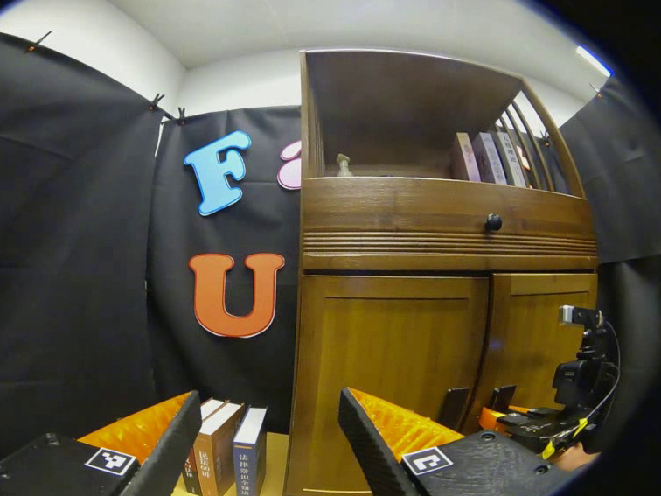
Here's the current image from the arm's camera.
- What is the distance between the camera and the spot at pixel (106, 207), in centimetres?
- around 59.3 cm
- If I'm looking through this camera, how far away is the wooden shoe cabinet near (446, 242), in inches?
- around 14.2 in
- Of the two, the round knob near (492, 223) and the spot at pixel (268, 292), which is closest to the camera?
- the round knob near (492, 223)
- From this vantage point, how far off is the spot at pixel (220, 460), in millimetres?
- around 340 mm
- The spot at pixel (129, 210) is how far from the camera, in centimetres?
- around 67.4 cm
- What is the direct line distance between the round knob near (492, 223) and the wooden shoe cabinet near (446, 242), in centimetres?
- around 8.1 cm
